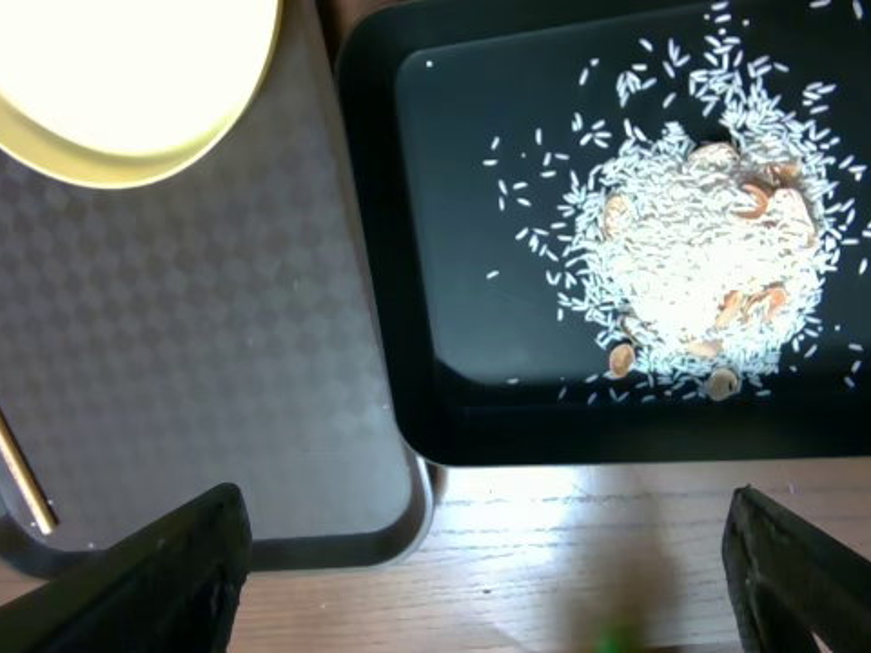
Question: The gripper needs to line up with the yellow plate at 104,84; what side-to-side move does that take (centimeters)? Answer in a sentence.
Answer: The lateral move that lines the hand up with the yellow plate at 104,84 is 18.1 cm left.

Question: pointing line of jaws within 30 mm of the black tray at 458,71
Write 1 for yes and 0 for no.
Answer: 0

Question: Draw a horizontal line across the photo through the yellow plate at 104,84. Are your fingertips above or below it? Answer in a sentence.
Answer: In the photo, the fingertips are below the yellow plate at 104,84.

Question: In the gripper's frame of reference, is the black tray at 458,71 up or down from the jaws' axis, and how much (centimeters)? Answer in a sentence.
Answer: In gripper coordinates, the vertical correction needed to align with the black tray at 458,71 is 6.5 cm up.

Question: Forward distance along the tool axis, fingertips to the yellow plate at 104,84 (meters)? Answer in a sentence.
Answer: Along the gripper's pointing direction, the yellow plate at 104,84 lies ahead of the fingertips by 0.228 m.

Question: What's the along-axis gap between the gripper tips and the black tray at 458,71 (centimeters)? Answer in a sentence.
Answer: The axial distance from the jaws to the black tray at 458,71 is 19.9 cm.

